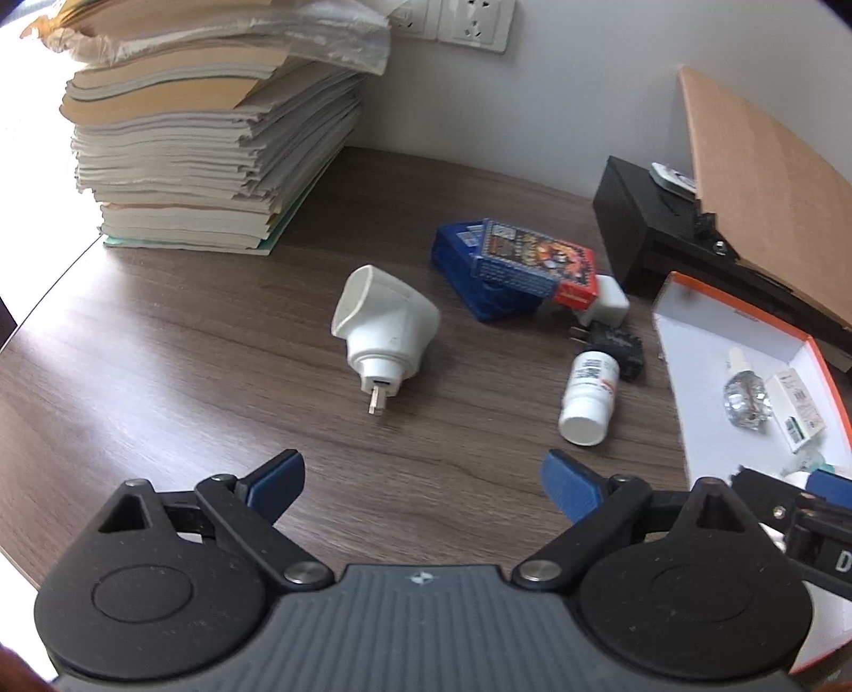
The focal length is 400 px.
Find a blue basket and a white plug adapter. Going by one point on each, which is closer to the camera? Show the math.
Blue basket: pixel (463, 271), depth ≈ 29.0 cm
White plug adapter: pixel (384, 332), depth ≈ 21.4 cm
Depths: 21.4 < 29.0
Closer to the camera: white plug adapter
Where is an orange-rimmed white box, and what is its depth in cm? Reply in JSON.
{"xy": [692, 351], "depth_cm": 30.2}
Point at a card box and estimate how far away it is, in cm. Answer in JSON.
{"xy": [532, 257], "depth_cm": 26.5}
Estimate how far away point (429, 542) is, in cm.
18.6
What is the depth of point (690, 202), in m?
0.355
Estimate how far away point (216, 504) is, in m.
0.080
